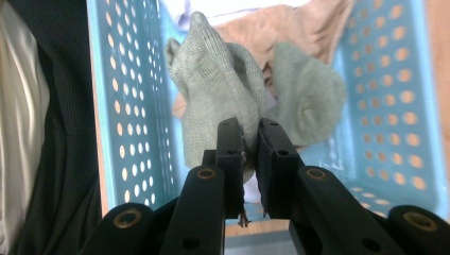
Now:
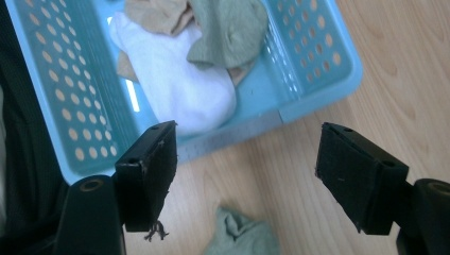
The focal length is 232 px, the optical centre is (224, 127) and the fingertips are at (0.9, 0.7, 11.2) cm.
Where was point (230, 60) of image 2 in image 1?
[297, 137]
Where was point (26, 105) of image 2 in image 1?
[69, 116]
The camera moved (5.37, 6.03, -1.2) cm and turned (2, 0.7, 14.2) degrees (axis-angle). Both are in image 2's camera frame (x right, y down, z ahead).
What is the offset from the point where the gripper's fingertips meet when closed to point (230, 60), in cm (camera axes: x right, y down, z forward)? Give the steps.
Same point in image 1: (297, 137)
Lens distortion: small
Corrected for the turn = (297, 137) rotated by (-2, -0.7, -14.2) degrees = (295, 127)
Parallax in y = 127 - 60 = 67 px
Pixels from centre = 127 - 127 = 0 px
Depth = (focal length * move down - pixels from centre * move ahead) / parallax = (232 * 6.03 - 0 * (-1.2)) / 67 = (1398.96 - 0) / 67 = 1398.96 / 67 = 20.9 cm
Right of the camera = (x - centre x) * depth / focal length = (230 - 224) * 20.9 / 232 = 0.5 cm
Down from the camera = (y - centre y) * depth / focal length = (60 - 127) * 20.9 / 232 = -6.0 cm
Offset = (right, down, depth) - fingertips = (0.5, -6.0, 20.9) - (0.9, 0.7, 11.2) = (-0.4, -6.7, 9.7) cm
Is that point where the fingertips would close? no
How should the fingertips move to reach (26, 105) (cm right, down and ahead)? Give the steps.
Same point in image 1: (69, 116)
Lens distortion: small
Corrected for the turn = (69, 116) rotated by (-2, -0.7, -14.2) degrees = (68, 163)
Parallax in y = 163 - 105 = 58 px
Pixels from centre = 163 - 127 = 36 px
Depth = (focal length * move down - pixels from centre * move ahead) / parallax = (232 * 6.03 - 36 * (-1.2)) / 58 = (1398.96 - (-43.2)) / 58 = 1442.16 / 58 = 24.9 cm
Right of the camera ~ -21.6 cm
Down from the camera ~ -2.3 cm
Offset = (right, down, depth) - fingertips = (-21.6, -2.3, 24.9) - (0.9, 0.7, 11.2) = (-22.5, -3.0, 13.7) cm
Is that point where the fingertips would close? no
